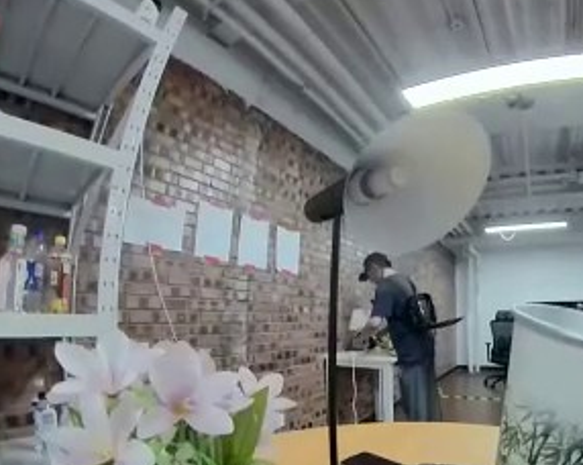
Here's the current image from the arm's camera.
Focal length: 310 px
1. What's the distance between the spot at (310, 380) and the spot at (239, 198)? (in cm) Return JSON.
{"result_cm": 127.5}
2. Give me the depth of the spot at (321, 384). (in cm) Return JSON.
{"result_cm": 211.2}
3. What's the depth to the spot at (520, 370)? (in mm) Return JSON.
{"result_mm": 77}
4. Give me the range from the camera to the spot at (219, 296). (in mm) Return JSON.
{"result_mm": 1720}
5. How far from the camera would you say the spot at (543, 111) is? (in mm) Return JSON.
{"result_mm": 1894}
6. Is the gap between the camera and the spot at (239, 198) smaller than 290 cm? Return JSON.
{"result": true}
